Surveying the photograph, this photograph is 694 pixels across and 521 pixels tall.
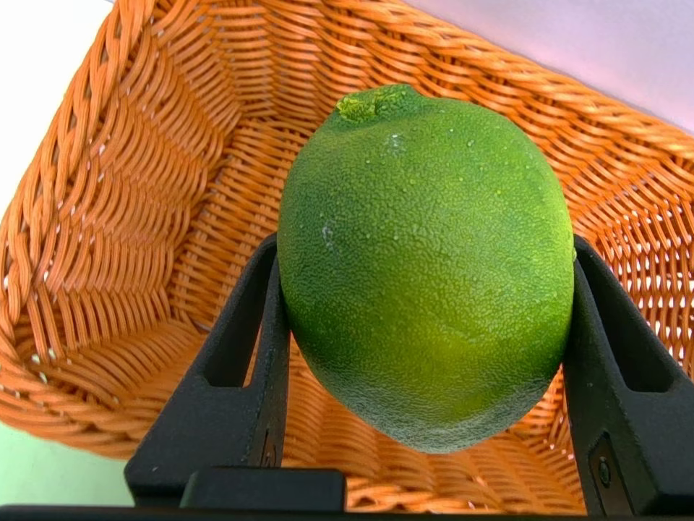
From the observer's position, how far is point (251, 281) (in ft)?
0.351

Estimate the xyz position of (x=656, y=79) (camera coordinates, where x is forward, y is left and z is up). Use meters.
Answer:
(0.201, -0.139, 0.081)

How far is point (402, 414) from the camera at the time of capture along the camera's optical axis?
0.095m

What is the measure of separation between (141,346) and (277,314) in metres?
0.120

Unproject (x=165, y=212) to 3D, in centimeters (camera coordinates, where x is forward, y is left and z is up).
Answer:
(22.5, 8.4, 2.2)

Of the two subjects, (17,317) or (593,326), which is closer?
(593,326)

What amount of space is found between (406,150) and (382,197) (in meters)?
0.010

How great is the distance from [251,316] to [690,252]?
8.98 inches

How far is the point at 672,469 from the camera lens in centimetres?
6.4

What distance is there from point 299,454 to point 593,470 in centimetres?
11.9

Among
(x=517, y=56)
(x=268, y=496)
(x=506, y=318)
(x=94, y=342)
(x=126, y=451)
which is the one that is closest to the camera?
(x=268, y=496)

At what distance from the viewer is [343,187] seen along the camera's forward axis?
8.8cm

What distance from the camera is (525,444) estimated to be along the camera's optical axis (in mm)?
247

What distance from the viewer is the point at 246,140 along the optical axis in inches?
9.99

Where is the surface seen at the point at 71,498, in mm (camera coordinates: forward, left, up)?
(221, 126, -109)

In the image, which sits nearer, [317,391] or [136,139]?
[136,139]

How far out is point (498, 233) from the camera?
0.084 meters

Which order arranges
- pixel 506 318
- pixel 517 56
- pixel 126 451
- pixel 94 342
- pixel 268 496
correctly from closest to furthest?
pixel 268 496 → pixel 506 318 → pixel 126 451 → pixel 94 342 → pixel 517 56

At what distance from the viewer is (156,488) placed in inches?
2.65

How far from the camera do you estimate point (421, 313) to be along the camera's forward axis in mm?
84

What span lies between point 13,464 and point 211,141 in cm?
17.5

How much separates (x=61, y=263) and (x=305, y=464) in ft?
0.370

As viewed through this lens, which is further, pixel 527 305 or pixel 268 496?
pixel 527 305
